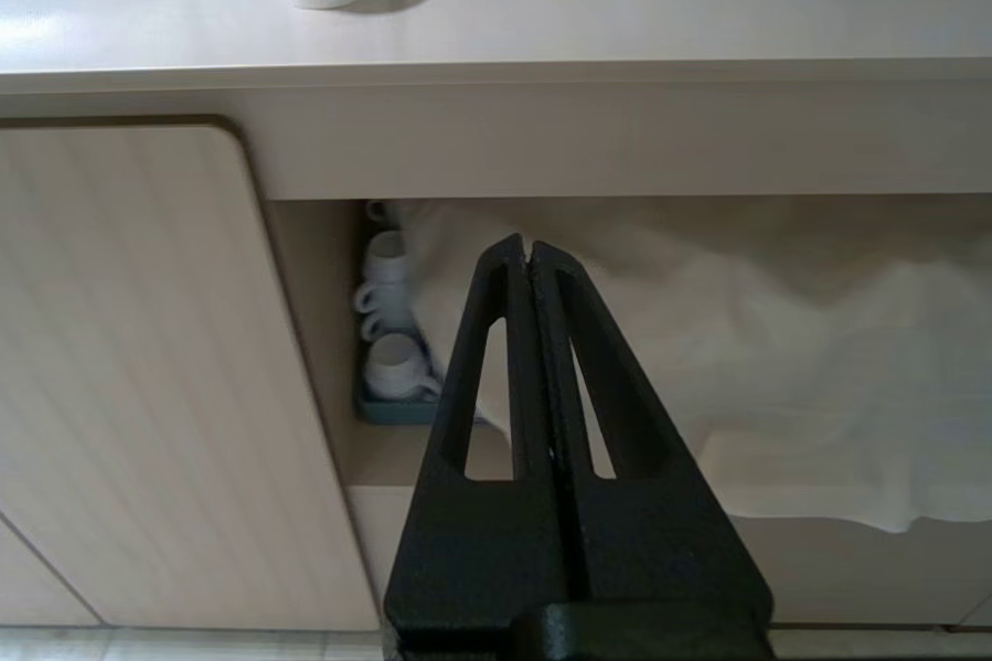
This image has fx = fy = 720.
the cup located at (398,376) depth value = 79.6 cm
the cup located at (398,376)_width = 7.5 cm
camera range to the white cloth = 70.5 cm
